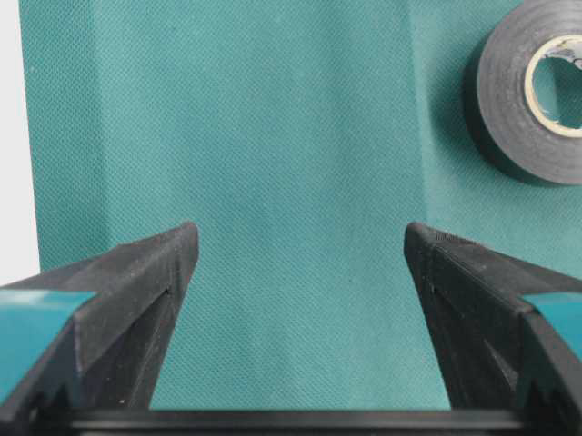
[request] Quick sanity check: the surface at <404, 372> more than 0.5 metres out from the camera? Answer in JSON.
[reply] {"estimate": false}
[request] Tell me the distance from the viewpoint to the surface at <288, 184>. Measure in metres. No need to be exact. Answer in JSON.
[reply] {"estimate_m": 0.22}
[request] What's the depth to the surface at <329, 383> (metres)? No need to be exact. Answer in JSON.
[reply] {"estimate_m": 0.21}
